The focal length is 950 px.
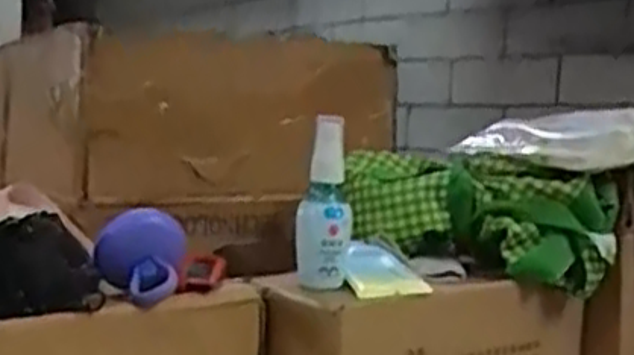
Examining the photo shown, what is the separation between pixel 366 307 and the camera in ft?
2.079

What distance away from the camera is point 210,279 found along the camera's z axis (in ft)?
2.124

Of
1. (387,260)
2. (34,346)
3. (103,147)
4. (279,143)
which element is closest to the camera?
(34,346)

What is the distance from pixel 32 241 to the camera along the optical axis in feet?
1.895

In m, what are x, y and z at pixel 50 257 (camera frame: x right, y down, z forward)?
(-0.162, 0.049, 0.577)

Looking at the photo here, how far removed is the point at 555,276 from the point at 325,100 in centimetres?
29.0

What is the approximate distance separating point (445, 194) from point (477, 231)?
42 millimetres

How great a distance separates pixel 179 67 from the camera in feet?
2.786

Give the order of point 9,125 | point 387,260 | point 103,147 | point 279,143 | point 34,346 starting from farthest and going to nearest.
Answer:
point 9,125, point 279,143, point 103,147, point 387,260, point 34,346

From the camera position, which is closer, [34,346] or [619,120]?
[34,346]

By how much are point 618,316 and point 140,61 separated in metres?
0.461

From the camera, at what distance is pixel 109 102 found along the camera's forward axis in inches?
33.99

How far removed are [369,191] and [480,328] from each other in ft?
0.483

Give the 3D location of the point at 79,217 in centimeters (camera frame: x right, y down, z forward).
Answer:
(-20.7, 3.5, 82.6)

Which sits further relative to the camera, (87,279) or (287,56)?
(287,56)

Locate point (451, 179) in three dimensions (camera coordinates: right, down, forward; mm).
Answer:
(110, 2, 775)

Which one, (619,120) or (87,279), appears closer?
(87,279)

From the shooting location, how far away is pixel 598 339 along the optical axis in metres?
0.786

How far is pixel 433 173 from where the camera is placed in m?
0.778

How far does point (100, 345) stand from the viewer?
0.576 metres

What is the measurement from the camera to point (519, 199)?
2.458 ft

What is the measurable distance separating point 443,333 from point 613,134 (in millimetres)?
201

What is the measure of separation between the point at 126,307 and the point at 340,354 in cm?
14.2
